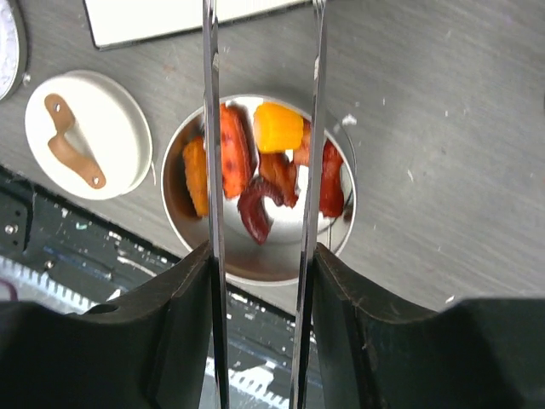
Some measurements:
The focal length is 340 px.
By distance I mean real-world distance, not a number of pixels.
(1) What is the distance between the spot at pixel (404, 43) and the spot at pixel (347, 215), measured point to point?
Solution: 12.4 cm.
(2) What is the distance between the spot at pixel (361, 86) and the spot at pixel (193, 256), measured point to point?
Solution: 18.5 cm.
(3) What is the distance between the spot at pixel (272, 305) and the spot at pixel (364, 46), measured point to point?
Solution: 24.6 cm.
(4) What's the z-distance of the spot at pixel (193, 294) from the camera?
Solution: 9.8 cm.
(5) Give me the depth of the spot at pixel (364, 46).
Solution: 23.0 cm.
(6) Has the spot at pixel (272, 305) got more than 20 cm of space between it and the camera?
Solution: Yes.
